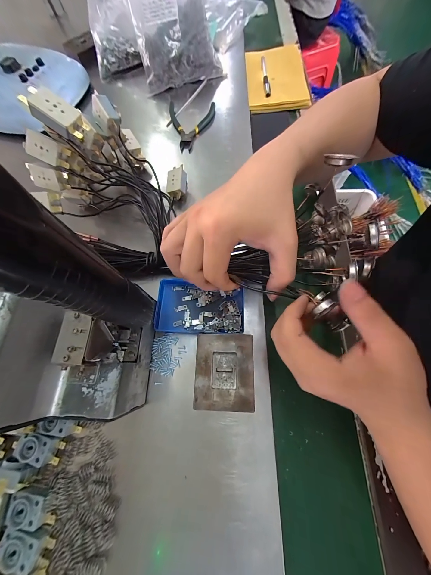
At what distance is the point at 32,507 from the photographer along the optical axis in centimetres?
20.5

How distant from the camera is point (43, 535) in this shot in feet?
0.67

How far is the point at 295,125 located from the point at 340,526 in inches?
26.28

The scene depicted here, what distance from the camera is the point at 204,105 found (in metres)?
0.51

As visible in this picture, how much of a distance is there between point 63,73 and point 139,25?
0.601 feet

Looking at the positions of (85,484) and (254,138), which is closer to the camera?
(85,484)

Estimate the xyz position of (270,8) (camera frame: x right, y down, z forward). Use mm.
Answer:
(152, -772, 571)

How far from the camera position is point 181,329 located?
0.884 ft

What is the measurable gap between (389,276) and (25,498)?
48.5 cm

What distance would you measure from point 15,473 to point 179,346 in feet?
0.67

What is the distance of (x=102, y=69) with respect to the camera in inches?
18.58

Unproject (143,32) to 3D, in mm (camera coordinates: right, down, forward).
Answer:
(-136, -484, 393)

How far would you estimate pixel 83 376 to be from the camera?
182 millimetres

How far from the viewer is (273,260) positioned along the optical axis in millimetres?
182

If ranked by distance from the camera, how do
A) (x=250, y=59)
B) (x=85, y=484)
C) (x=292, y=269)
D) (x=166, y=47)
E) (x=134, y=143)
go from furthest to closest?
(x=250, y=59)
(x=166, y=47)
(x=134, y=143)
(x=85, y=484)
(x=292, y=269)

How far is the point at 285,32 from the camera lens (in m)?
0.56

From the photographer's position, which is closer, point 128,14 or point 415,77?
point 415,77

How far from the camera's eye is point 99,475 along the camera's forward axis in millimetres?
219

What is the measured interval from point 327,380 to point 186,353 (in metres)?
0.16

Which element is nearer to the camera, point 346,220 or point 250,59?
point 346,220

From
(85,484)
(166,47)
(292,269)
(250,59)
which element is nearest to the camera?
(292,269)

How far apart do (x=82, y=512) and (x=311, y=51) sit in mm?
1789

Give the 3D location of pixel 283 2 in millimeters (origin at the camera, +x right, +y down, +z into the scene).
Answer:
(206, -861, 625)
